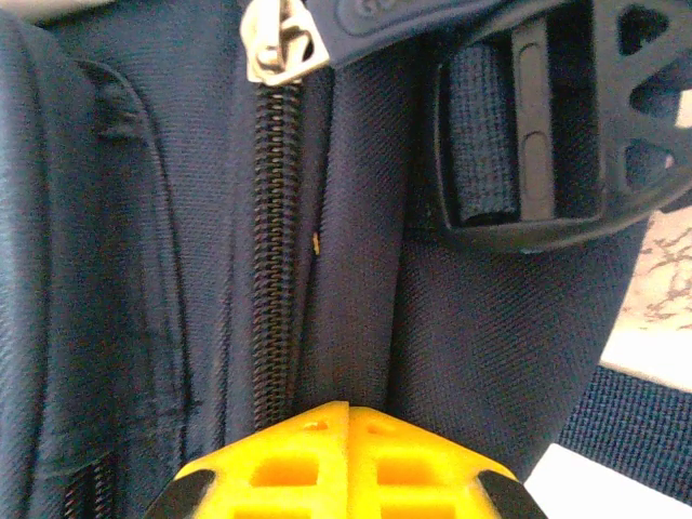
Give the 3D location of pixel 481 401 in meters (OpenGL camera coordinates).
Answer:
(0.029, -0.030, -0.090)

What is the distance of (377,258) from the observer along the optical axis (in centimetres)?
8.9

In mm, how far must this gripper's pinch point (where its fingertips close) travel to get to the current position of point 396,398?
11

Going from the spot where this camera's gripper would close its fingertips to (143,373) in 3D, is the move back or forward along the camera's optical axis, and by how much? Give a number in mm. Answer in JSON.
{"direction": "forward", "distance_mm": 27}

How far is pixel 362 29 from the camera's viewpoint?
2.72 inches

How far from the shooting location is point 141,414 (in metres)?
0.119

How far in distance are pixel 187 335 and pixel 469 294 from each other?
0.246 feet

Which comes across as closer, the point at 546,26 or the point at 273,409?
the point at 546,26

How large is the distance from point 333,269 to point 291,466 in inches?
1.47

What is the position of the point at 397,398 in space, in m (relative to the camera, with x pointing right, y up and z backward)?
(0.011, -0.032, -0.097)

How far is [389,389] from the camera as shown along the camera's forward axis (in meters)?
0.098

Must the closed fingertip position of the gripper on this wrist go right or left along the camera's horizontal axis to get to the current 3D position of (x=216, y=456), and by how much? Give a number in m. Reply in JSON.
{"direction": "left", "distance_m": 0.022}

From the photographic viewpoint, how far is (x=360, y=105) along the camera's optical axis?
8.1 centimetres

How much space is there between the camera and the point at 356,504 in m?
0.056

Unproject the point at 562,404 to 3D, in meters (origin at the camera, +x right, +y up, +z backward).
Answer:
(0.044, -0.030, -0.087)

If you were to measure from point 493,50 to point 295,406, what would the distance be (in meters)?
0.080

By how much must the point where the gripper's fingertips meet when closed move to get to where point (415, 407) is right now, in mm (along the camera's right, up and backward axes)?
(14, 2, -1)

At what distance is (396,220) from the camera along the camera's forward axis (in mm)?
90

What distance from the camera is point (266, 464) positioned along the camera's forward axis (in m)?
0.069

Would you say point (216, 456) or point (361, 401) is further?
point (361, 401)

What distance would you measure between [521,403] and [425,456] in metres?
0.029

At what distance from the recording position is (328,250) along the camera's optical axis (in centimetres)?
8.7

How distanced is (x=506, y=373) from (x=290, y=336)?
1.82 inches
